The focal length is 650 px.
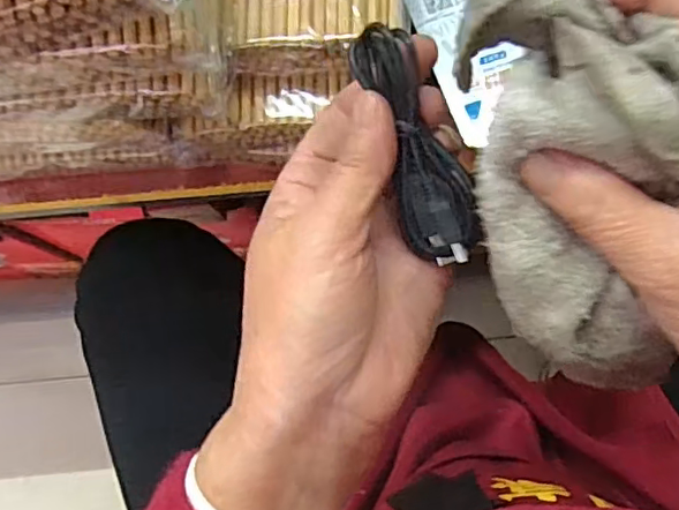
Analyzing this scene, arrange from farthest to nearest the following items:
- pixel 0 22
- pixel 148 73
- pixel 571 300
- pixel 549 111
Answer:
pixel 148 73 > pixel 0 22 > pixel 571 300 > pixel 549 111

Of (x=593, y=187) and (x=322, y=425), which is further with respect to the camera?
(x=322, y=425)

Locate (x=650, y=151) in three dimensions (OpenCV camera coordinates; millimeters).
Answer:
(89, -29, 175)

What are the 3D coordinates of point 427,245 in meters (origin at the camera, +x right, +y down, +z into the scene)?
(0.034, -0.004, 0.241)

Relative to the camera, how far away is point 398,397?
9.08 inches

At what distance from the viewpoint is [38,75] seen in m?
0.338

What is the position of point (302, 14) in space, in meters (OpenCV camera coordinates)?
(-0.018, -0.136, 0.375)

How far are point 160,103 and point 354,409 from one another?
0.211 metres

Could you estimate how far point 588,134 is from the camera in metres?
0.181

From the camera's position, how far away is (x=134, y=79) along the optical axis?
0.343m

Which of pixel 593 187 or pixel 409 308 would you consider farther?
pixel 409 308

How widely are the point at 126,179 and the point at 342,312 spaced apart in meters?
0.307

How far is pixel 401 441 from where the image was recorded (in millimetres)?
496

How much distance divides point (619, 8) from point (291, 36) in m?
0.217

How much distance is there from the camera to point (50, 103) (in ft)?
1.182

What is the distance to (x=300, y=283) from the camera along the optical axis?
0.695 ft

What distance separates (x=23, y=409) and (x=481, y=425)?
0.760 meters

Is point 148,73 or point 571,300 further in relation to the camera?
point 148,73

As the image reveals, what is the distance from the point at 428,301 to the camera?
24.3 cm

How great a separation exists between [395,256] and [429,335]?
3.2cm

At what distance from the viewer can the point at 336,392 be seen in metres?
0.220

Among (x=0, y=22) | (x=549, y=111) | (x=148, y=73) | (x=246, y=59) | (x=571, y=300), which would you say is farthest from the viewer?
(x=246, y=59)

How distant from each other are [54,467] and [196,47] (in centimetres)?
88.5
